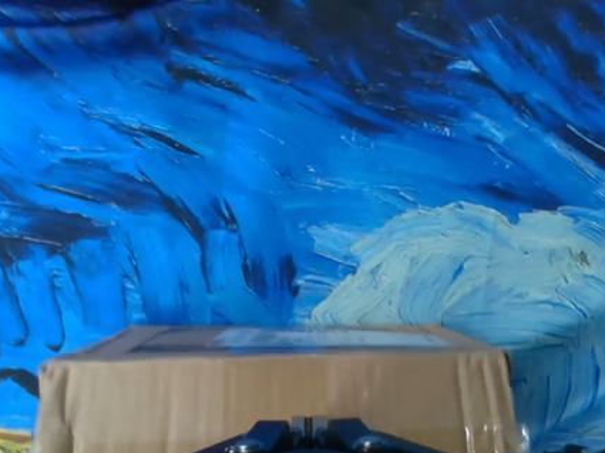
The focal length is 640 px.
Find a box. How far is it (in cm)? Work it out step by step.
Location: (162, 391)
Edge pixels: (36, 427), (509, 367)
Apparent size = √((509 - 36)² + (427 - 367)²) = 477 px
Physical size ≈ 20.7 cm
Distance = focal length × physical size / apparent size = 640 × 20.7 / 477 = 27.8 cm
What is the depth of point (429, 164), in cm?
43.5
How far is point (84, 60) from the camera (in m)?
0.426
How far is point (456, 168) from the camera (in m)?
0.435
